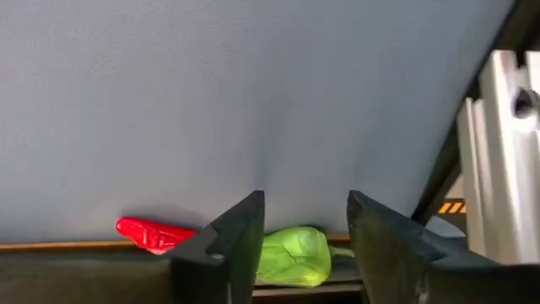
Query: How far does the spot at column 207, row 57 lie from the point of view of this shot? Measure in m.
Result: The depth is 0.080 metres.
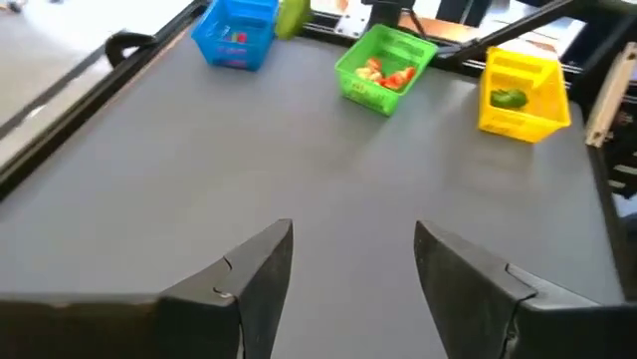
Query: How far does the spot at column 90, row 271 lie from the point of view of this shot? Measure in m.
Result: The depth is 0.333 metres.
